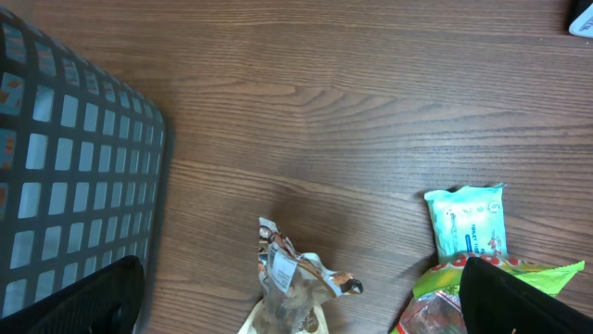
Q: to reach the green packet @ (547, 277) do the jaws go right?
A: yep
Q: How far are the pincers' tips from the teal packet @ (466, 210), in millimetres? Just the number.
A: 294
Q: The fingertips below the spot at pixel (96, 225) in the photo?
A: yep
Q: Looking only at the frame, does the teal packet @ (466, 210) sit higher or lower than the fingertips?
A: higher
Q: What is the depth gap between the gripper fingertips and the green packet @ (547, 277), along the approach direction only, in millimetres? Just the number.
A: 125
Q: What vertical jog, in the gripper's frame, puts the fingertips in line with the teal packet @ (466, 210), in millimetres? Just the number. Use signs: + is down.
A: 111
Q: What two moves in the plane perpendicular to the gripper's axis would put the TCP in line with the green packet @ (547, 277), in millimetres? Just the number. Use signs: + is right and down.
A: [222, 132]
